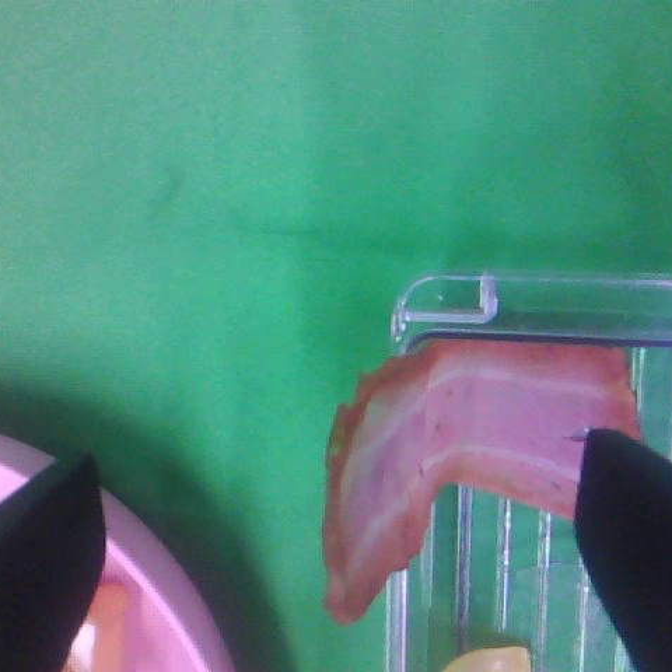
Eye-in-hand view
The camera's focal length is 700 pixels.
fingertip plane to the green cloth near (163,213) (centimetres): 10.7
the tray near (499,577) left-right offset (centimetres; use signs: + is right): 5.1
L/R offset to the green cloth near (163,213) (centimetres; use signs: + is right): -4.7
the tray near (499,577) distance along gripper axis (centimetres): 6.0
